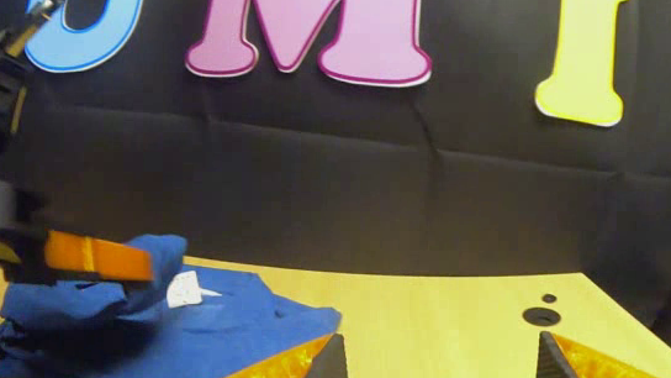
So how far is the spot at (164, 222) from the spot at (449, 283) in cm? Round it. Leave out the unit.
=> 48
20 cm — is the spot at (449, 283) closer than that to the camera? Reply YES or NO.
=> NO.
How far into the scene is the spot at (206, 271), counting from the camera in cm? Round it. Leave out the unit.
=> 54
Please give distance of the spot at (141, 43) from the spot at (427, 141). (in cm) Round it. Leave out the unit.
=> 48
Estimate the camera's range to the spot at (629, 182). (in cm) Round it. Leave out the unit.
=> 52
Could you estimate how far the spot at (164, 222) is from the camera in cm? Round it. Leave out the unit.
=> 63
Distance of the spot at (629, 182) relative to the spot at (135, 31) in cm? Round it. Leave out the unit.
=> 86
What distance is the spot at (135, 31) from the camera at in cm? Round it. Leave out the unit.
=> 52
